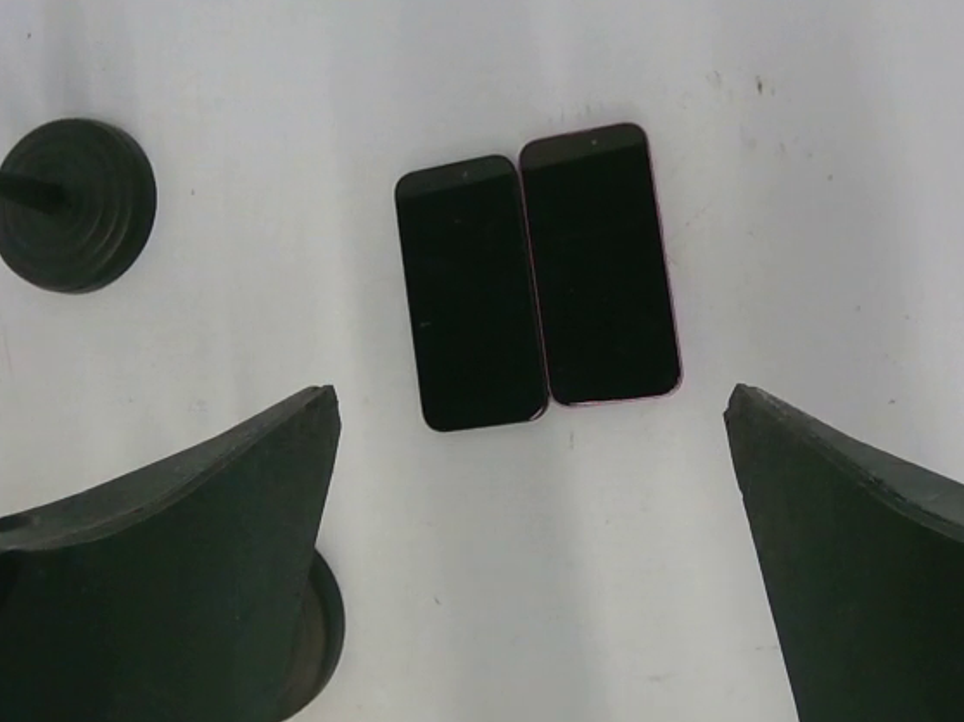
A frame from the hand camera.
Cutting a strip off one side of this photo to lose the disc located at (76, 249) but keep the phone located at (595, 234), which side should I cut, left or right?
left
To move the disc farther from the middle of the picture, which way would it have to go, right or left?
left
